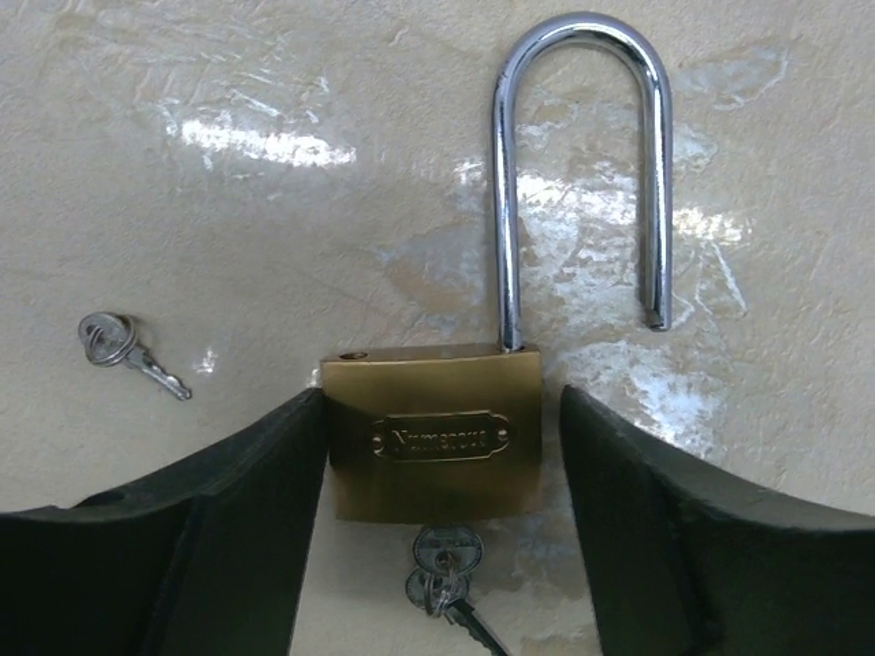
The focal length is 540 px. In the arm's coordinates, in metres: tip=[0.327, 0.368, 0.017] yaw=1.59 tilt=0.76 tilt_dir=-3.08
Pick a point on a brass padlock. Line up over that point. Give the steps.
Brass padlock: pixel (435, 424)
Spot straight below the gripper: (443, 400)
Gap right in the picture ≈ -0.001 m
Gap up in the picture ≈ -0.004 m
Picture right, in the arm's axes = (cos(yaw), sin(yaw)) = (cos(1.59), sin(1.59)) = (-0.019, 1.000)
Picture up, in the arm's axes = (-sin(yaw), cos(yaw)) = (-1.000, -0.019)
Move = gap right × picture right + gap up × picture up = -0.001 × (-0.019, 1.000) + (-0.004) × (-1.000, -0.019) = (0.004, -0.001) m
Goal = tip + move = (0.327, 0.368) + (0.004, -0.001) = (0.331, 0.367) m
Length of the move = √(0.004² + (-0.001)²) = 0.004 m
Lined up to begin with (within 0.02 m)? 0.004 < 0.02, so yes
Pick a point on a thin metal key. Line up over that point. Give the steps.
Thin metal key: pixel (107, 335)
Spot straight below the gripper: (443, 400)
Gap right in the picture ≈ -0.094 m
Gap up in the picture ≈ 0.018 m
Picture right, in the arm's axes = (cos(yaw), sin(yaw)) = (cos(1.59), sin(1.59)) = (-0.019, 1.000)
Picture up, in the arm's axes = (-sin(yaw), cos(yaw)) = (-1.000, -0.019)
Move = gap right × picture right + gap up × picture up = -0.094 × (-0.019, 1.000) + 0.018 × (-1.000, -0.019) = (-0.016, -0.094) m
Goal = tip + move = (0.327, 0.368) + (-0.016, -0.094) = (0.311, 0.274) m
Length of the move = √((-0.016)² + (-0.094)²) = 0.095 m
Lined up to begin with (within 0.02 m)? 0.095 ≥ 0.02, so no
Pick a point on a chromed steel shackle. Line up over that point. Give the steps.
Chromed steel shackle: pixel (606, 33)
Spot straight below the gripper: (443, 400)
Gap right in the picture ≈ 0.041 m
Gap up in the picture ≈ 0.094 m
Picture right, in the arm's axes = (cos(yaw), sin(yaw)) = (cos(1.59), sin(1.59)) = (-0.019, 1.000)
Picture up, in the arm's axes = (-sin(yaw), cos(yaw)) = (-1.000, -0.019)
Move = gap right × picture right + gap up × picture up = 0.041 × (-0.019, 1.000) + 0.094 × (-1.000, -0.019) = (-0.095, 0.039) m
Goal = tip + move = (0.327, 0.368) + (-0.095, 0.039) = (0.232, 0.407) m
Length of the move = √((-0.095)² + 0.039²) = 0.103 m
Lined up to begin with (within 0.02 m)? 0.103 ≥ 0.02, so no
